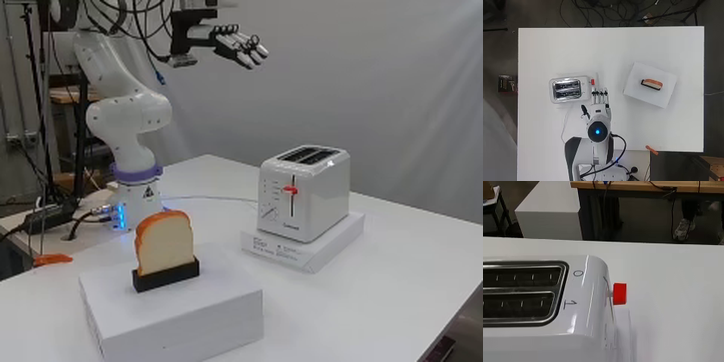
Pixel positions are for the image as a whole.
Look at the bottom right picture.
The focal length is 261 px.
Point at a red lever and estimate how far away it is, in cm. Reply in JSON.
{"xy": [620, 294], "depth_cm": 33.1}
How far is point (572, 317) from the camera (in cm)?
28.5
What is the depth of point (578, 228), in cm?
158.4
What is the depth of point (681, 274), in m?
0.637
